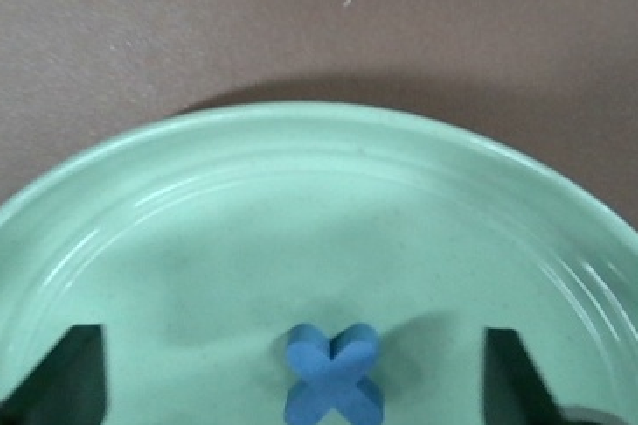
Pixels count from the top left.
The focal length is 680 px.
What would it take, sideways and vertically, for the arm to point at the green plate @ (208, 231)? (Unit: cm) Round it. Answer in a sentence. Correction is 2 centimetres to the left and 3 centimetres up.
How far away does the green plate sit from the point where this was shot? (Unit: cm) Round it. Answer in a sentence. It's roughly 16 centimetres from the lens.
